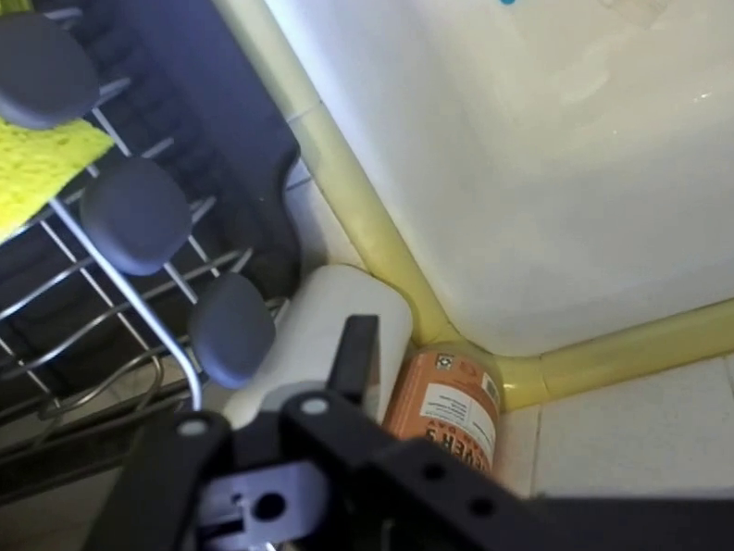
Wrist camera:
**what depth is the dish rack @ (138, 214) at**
I'd say 10.3 inches.

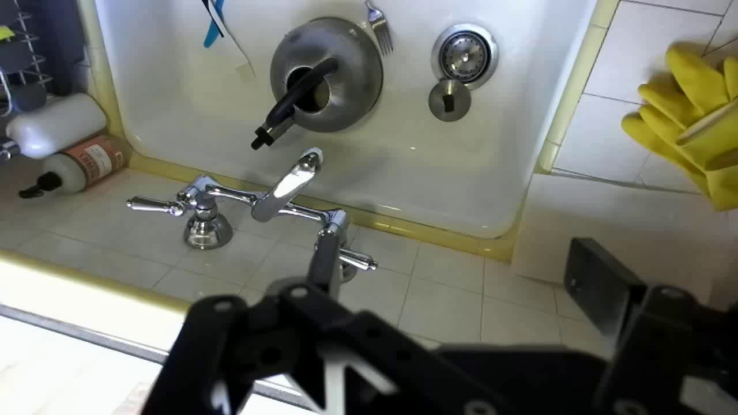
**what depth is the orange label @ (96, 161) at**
I'd say 28.2 inches.

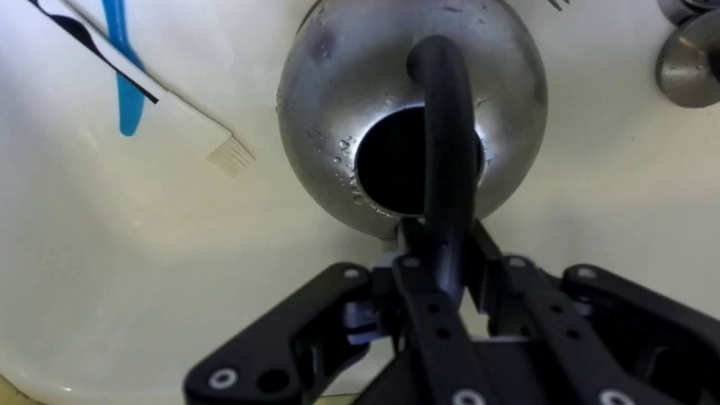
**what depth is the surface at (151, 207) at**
I'd say 16.0 inches.

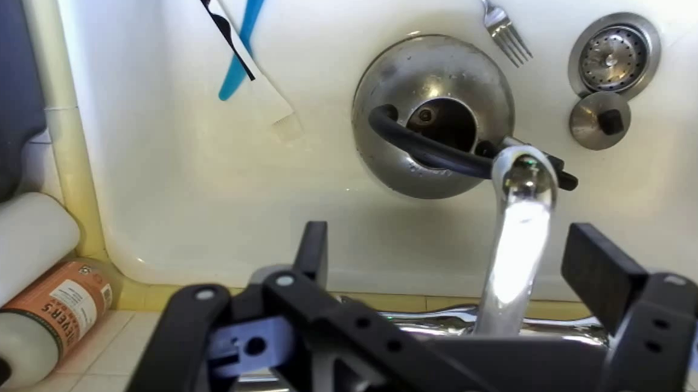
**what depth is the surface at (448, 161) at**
I'd say 14.0 inches.

